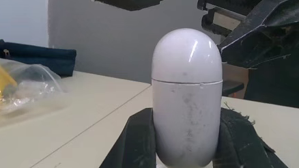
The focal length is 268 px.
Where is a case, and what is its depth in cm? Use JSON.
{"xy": [185, 100], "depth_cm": 7.5}
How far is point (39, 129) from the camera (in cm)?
40.1
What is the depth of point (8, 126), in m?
0.399
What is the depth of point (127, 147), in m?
0.071
